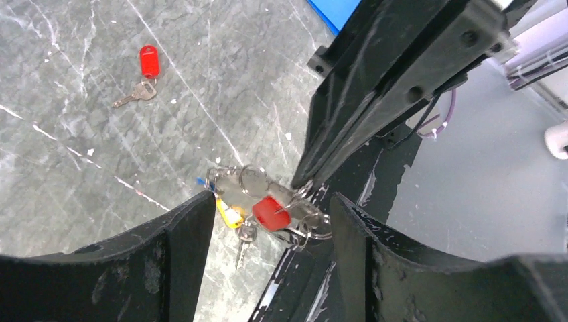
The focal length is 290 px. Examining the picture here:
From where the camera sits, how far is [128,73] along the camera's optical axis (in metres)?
0.36

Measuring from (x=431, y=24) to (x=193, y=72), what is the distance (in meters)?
0.33

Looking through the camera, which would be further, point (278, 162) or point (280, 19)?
point (280, 19)

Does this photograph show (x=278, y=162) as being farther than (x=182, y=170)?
Yes

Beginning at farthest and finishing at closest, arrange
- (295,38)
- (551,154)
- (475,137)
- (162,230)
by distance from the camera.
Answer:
(551,154) → (475,137) → (295,38) → (162,230)

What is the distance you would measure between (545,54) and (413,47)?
27.05 inches

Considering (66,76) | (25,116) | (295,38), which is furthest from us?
(295,38)

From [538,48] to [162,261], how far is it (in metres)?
0.83

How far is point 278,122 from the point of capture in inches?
16.39

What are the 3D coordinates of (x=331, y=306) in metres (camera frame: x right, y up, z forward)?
(0.062, -0.181, 0.364)

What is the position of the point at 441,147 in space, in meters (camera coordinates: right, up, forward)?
(0.281, 0.027, 0.511)

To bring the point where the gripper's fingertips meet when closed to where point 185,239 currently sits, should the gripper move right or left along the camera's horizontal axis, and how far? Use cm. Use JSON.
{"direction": "left", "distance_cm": 2.9}

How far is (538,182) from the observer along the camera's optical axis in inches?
23.17

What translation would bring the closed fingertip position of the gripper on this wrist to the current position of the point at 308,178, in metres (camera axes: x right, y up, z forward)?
(0.020, 0.008, 0.016)

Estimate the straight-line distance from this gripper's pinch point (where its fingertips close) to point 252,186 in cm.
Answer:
3.3

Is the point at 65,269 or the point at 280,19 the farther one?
the point at 280,19

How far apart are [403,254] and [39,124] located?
0.39 metres

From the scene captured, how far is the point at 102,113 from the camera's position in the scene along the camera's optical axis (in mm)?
338

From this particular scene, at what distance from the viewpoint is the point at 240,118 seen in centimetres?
39.8

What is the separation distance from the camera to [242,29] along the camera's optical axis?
0.44 metres

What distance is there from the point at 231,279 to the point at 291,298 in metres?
0.08

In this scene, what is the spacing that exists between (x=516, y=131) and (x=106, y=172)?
0.75 meters

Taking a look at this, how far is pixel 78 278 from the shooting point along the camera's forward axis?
5.0cm

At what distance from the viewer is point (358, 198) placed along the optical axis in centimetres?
42.4

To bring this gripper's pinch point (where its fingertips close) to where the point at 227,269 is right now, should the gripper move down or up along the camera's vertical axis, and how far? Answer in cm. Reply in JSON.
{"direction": "down", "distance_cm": 10.8}

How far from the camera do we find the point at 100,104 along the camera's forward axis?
34.0cm

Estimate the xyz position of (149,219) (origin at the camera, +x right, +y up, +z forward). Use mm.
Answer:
(-151, -63, 325)
